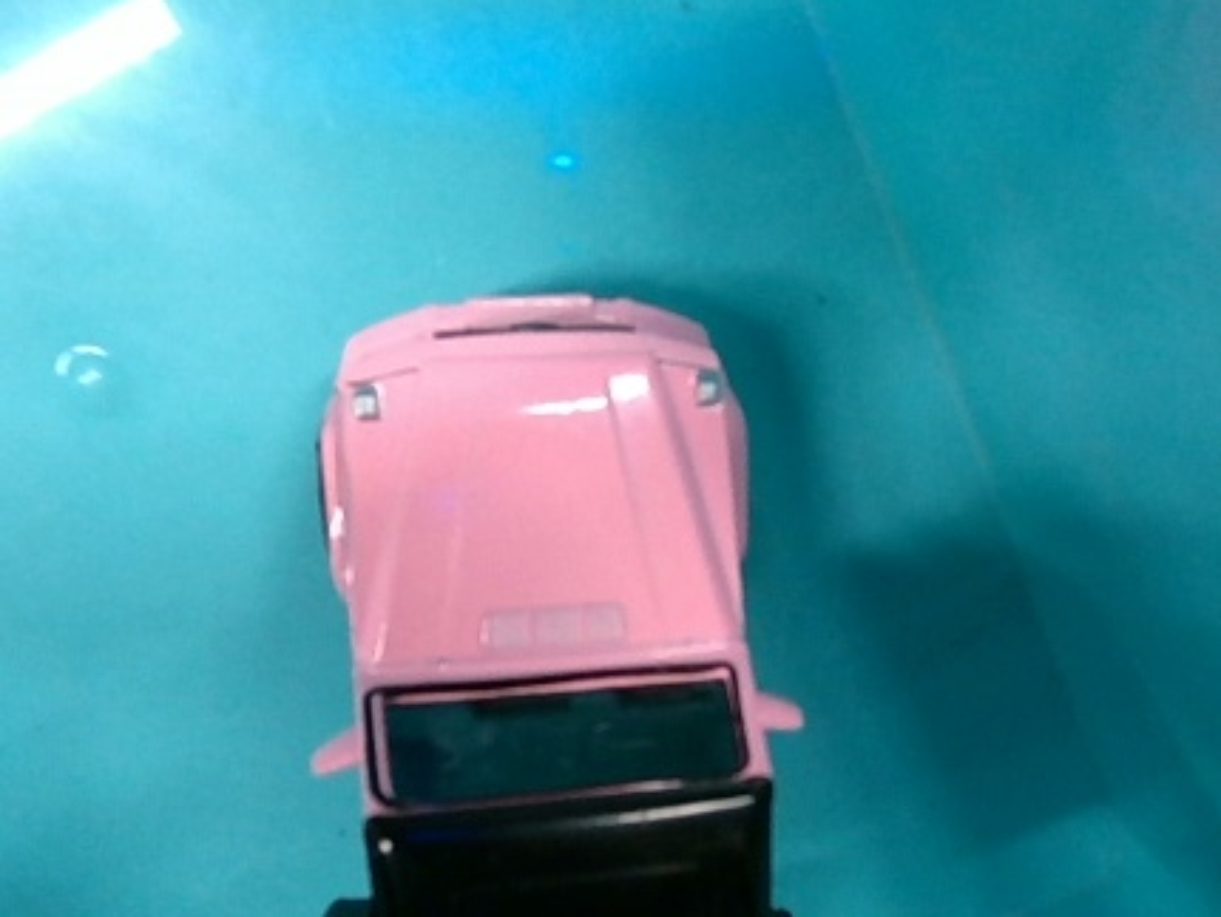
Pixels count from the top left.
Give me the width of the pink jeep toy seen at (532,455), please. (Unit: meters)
Just about 0.053 meters.
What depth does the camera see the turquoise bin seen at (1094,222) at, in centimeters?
Depth: 11.5 centimeters.
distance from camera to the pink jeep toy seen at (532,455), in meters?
Roughly 0.139 meters.
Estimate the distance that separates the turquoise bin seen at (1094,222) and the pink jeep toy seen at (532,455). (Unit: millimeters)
70 millimeters
